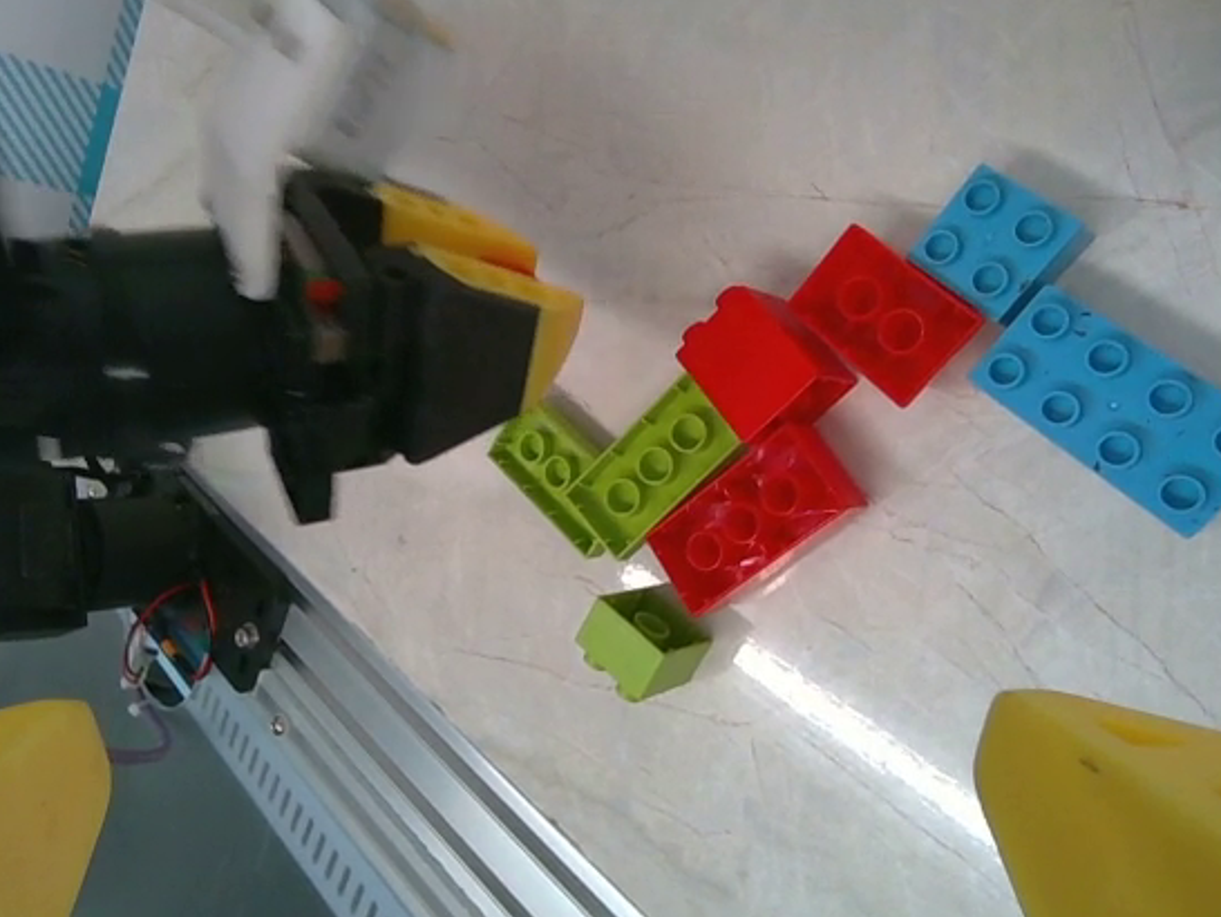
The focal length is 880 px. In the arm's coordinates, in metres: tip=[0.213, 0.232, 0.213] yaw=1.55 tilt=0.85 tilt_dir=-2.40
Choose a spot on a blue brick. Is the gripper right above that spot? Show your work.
Blue brick: pixel (1139, 419)
Going straight down, the gripper lands at: (975, 594)
Error right in the picture ≈ 0.044 m
Error up in the picture ≈ 0.046 m
Picture right, in the arm's axes = (cos(yaw), sin(yaw)) = (cos(1.55), sin(1.55)) = (0.021, 1.000)
Picture up, in the arm's axes = (-sin(yaw), cos(yaw)) = (-1.000, 0.021)
Move = error right × picture right + error up × picture up = 0.044 × (0.021, 1.000) + 0.046 × (-1.000, 0.021) = (-0.045, 0.045) m
Target = tip + move = (0.213, 0.232) + (-0.045, 0.045) = (0.168, 0.277) m
Distance to move = √((-0.045)² + 0.045²) = 0.064 m
Lined up (within 0.02 m)? 0.064 ≥ 0.02, so no
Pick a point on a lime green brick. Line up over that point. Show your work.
Lime green brick: pixel (680, 441)
Going straight down, the gripper lands at: (975, 594)
Error right in the picture ≈ -0.088 m
Error up in the picture ≈ 0.049 m
Picture right, in the arm's axes = (cos(yaw), sin(yaw)) = (cos(1.55), sin(1.55)) = (0.021, 1.000)
Picture up, in the arm's axes = (-sin(yaw), cos(yaw)) = (-1.000, 0.021)
Move = error right × picture right + error up × picture up = -0.088 × (0.021, 1.000) + 0.049 × (-1.000, 0.021) = (-0.051, -0.087) m
Target = tip + move = (0.213, 0.232) + (-0.051, -0.087) = (0.162, 0.145) m
Distance to move = √((-0.051)² + (-0.087)²) = 0.101 m
Lined up to begin with (within 0.02 m)? 0.101 ≥ 0.02, so no
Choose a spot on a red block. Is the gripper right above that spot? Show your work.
Red block: pixel (884, 316)
Going straight down, the gripper lands at: (975, 594)
Error right in the picture ≈ -0.015 m
Error up in the picture ≈ 0.080 m
Picture right, in the arm's axes = (cos(yaw), sin(yaw)) = (cos(1.55), sin(1.55)) = (0.021, 1.000)
Picture up, in the arm's axes = (-sin(yaw), cos(yaw)) = (-1.000, 0.021)
Move = error right × picture right + error up × picture up = -0.015 × (0.021, 1.000) + 0.080 × (-1.000, 0.021) = (-0.080, -0.013) m
Target = tip + move = (0.213, 0.232) + (-0.080, -0.013) = (0.133, 0.219) m
Distance to move = √((-0.080)² + (-0.013)²) = 0.081 m
Lined up (within 0.02 m)? 0.081 ≥ 0.02, so no
